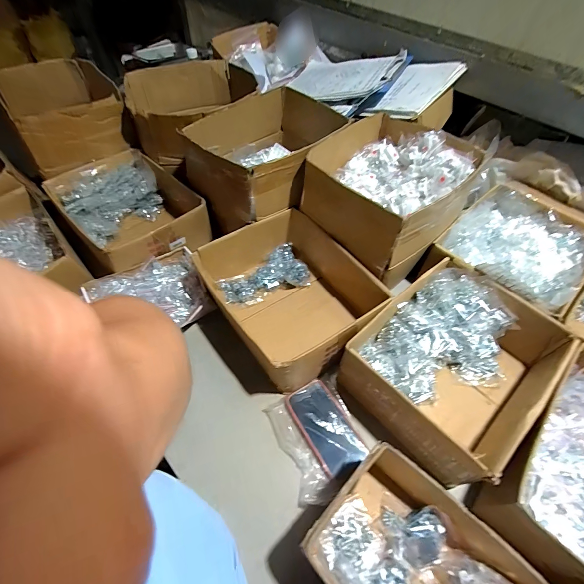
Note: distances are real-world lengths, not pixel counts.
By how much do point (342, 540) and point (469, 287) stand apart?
45.4cm

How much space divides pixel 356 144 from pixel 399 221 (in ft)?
0.993

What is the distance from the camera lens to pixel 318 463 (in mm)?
526

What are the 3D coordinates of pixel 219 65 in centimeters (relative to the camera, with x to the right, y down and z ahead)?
(-20.9, -65.1, 94.3)

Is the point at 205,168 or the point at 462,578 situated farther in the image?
the point at 205,168

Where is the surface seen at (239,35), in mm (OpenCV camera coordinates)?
(-170, -829, 1060)

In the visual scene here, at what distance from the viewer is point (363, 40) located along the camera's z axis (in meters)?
0.913

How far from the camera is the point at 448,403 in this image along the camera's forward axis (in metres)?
0.586

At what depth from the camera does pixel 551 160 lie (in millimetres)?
773

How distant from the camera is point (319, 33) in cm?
97.9

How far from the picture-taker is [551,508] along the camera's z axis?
47.2cm

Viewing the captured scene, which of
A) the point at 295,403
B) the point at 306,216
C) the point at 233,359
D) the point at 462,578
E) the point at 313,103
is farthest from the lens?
the point at 313,103

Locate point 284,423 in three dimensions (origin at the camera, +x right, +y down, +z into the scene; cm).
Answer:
(-1.3, 22.5, 56.2)

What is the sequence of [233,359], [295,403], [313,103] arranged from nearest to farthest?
[295,403], [233,359], [313,103]

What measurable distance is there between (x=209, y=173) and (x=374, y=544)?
689 mm

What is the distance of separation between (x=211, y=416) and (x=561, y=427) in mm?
589

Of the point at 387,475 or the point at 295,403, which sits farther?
the point at 295,403

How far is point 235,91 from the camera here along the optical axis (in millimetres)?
928

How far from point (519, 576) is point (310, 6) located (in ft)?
4.493

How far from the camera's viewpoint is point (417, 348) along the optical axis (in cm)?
57.5

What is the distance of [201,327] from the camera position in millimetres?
682

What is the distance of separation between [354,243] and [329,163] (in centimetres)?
20.7

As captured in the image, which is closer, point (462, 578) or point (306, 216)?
point (462, 578)
